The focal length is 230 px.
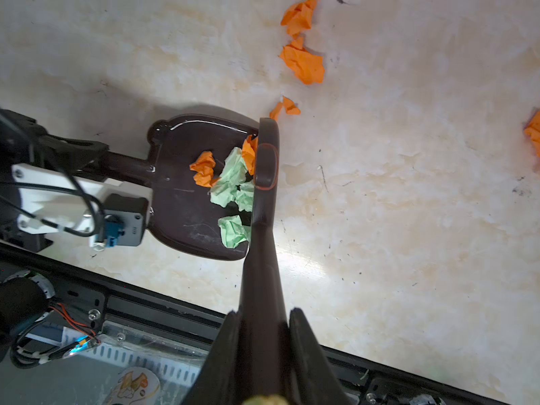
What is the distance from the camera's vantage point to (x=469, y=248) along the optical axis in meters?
0.326

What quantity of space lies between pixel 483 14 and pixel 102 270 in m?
0.576

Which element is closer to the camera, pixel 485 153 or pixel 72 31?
pixel 72 31

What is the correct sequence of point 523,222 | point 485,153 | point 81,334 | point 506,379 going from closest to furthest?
point 485,153 < point 523,222 < point 81,334 < point 506,379

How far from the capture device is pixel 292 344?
0.243 feet

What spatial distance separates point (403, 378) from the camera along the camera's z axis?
0.382m

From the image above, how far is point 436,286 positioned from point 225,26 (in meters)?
0.431

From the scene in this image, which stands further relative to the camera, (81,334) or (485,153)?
(81,334)

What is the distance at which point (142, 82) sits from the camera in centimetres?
27.0

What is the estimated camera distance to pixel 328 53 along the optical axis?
26.7cm

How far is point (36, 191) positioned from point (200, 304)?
9.44 inches

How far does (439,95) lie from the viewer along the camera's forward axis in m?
0.280

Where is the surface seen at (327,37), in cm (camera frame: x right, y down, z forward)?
(6.8, -18.4, 26.3)

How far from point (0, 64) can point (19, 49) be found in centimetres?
3.1

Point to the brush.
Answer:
[261,252]

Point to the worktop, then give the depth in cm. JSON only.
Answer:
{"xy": [406, 210], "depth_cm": 31.2}

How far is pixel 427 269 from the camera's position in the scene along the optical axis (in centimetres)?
33.2

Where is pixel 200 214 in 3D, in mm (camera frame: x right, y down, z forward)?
(-91, 13, 298)

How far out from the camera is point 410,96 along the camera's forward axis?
279mm
